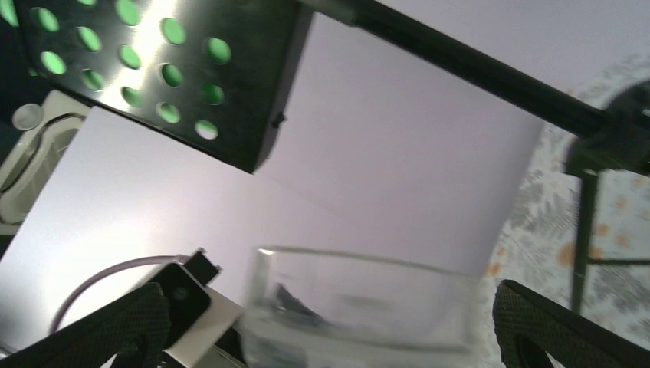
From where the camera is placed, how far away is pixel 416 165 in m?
0.761

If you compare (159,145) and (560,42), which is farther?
(159,145)

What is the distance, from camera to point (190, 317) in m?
0.209

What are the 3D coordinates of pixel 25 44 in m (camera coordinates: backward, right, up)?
(-0.338, -0.311, 0.147)

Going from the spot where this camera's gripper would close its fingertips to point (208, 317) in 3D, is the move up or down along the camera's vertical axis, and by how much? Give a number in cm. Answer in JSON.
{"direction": "down", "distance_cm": 5.1}

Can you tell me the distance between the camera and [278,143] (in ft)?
2.492

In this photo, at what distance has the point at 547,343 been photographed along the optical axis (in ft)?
0.235

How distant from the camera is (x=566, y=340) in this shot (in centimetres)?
6.6

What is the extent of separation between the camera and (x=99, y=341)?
0.069 meters

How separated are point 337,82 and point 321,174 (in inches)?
8.93

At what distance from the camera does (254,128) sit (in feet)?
1.079

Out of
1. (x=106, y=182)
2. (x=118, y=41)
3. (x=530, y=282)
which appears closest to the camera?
(x=118, y=41)

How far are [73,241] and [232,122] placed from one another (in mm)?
645

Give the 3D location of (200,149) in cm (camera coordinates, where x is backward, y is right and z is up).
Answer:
(-35.9, -13.8, 4.1)

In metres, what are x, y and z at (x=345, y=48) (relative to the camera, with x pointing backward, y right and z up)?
(-0.798, 0.046, 0.336)

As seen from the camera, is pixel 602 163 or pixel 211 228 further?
pixel 211 228

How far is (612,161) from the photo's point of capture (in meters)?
0.189

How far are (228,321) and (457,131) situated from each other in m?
0.713

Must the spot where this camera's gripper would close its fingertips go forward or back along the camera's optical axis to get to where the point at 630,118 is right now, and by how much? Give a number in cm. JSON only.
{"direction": "forward", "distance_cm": 8.7}

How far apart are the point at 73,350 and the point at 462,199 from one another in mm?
777

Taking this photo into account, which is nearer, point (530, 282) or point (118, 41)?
point (118, 41)

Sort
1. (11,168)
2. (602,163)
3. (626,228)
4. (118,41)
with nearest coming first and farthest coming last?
(602,163)
(118,41)
(626,228)
(11,168)

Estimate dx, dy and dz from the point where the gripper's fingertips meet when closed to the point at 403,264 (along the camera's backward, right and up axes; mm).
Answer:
(-621, 166, -134)

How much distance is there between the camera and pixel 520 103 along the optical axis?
20.2cm

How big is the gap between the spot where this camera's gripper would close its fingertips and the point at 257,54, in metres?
0.247

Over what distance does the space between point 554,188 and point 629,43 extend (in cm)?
27.4

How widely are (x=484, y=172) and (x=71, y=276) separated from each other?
3.146ft
